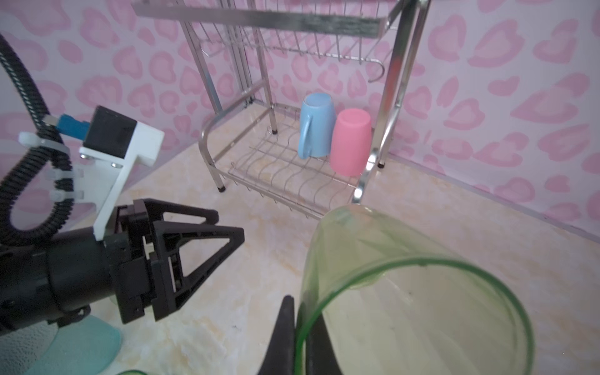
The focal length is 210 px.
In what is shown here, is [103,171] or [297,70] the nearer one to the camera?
[103,171]

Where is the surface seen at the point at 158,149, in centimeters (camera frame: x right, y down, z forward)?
(-11.7, -3.0, 17.5)

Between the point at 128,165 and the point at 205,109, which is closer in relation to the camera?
the point at 128,165

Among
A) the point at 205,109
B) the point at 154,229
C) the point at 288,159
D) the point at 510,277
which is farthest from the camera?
the point at 205,109

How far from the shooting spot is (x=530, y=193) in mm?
416

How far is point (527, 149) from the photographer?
38.0cm

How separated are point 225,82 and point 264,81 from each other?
0.901 feet

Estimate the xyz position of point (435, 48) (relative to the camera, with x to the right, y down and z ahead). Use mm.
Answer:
(248, -237, 379)

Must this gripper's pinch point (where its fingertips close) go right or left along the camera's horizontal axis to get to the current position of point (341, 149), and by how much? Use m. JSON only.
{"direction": "right", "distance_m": 0.083}

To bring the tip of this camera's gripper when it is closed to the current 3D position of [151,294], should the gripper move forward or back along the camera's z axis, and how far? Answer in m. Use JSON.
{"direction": "forward", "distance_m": 0.064}

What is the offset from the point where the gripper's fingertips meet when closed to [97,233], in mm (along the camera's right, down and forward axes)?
(-151, -19, 64)

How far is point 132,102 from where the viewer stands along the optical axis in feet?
1.737

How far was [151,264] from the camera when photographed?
5.80 inches

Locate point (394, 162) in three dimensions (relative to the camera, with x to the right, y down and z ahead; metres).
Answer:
(0.236, -0.060, 0.515)

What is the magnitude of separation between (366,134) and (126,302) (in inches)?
14.47

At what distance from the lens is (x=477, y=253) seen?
0.368m

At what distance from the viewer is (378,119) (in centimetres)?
25.7

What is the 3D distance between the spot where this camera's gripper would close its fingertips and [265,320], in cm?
27.9

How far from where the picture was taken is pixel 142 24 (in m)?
0.483

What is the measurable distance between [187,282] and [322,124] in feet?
1.108

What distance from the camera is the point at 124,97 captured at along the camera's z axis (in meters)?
0.512

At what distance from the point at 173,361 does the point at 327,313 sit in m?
0.314

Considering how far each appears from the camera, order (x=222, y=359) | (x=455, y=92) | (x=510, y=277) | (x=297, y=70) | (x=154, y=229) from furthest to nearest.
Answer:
(x=297, y=70)
(x=455, y=92)
(x=510, y=277)
(x=222, y=359)
(x=154, y=229)

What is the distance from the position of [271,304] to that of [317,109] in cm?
33.2

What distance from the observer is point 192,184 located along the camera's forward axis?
51.7 cm
